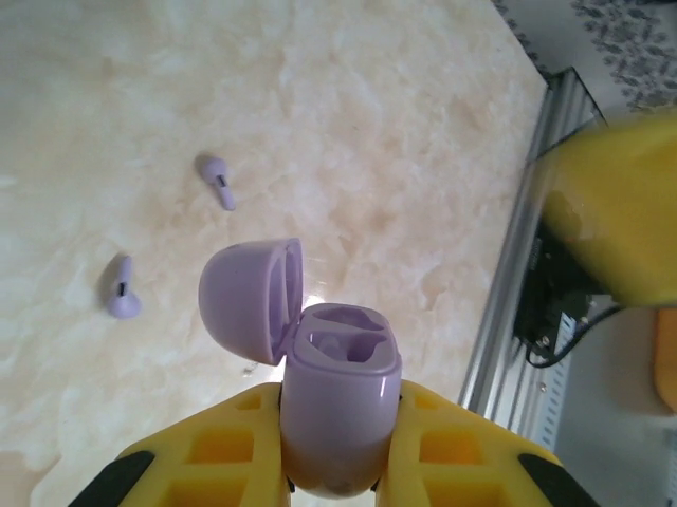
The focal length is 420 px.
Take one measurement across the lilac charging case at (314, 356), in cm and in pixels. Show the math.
Actual size ~ 5.1 cm
Edges: (252, 242), (379, 476)
Size in pixels = sqrt((379 - 252)**2 + (476 - 242)**2) = 266 px
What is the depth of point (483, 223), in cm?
41.9
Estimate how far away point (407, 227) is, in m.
0.35
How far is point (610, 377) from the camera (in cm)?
54.4
